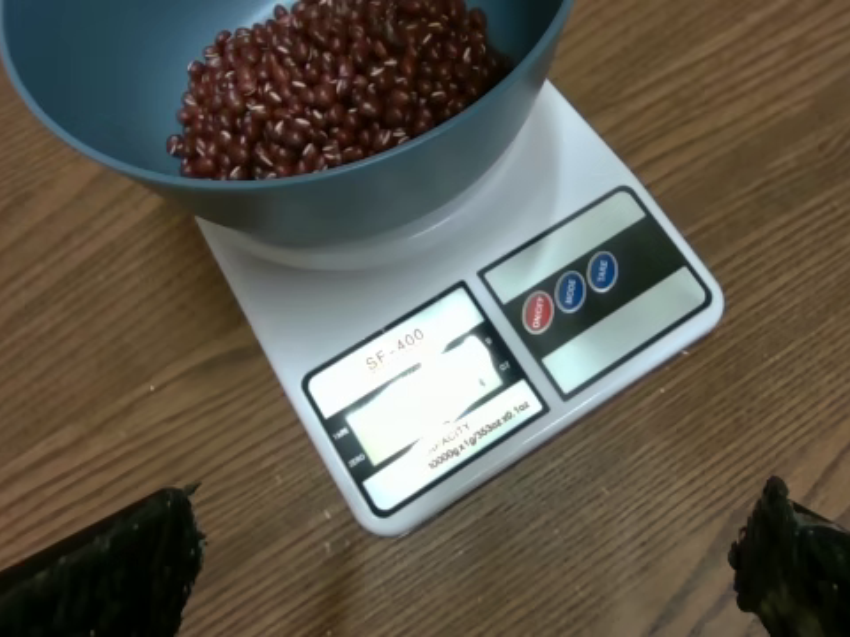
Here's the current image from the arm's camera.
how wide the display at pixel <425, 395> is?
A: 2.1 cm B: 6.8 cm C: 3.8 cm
B
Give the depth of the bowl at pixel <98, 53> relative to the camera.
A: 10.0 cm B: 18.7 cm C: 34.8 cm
B
